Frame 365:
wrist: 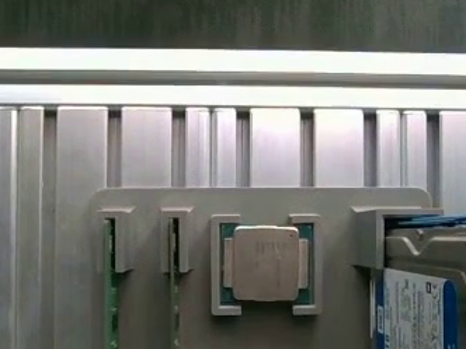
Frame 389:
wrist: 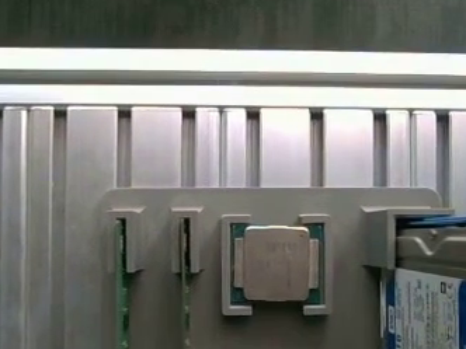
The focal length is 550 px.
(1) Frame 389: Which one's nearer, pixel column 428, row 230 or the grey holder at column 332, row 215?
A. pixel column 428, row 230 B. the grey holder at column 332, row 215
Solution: A
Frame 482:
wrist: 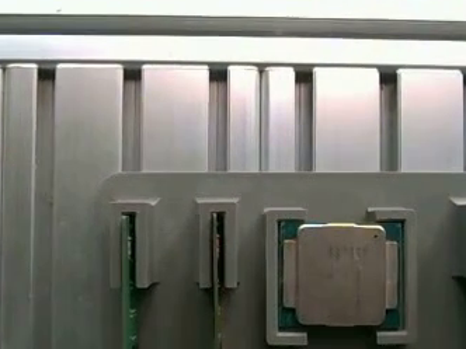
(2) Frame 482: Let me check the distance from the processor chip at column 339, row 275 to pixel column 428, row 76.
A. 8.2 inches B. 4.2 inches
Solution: B
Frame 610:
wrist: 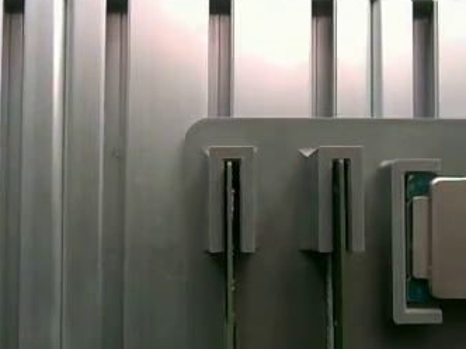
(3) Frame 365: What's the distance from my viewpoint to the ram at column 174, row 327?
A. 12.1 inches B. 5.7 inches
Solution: A
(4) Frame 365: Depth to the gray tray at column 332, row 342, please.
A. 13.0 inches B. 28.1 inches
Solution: A
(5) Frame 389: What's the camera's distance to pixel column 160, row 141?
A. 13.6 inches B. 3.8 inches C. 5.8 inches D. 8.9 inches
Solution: A
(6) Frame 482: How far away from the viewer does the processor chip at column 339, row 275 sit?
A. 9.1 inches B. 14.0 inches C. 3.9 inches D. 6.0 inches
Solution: A
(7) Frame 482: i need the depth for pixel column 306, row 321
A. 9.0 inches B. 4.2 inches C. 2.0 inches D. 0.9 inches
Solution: A
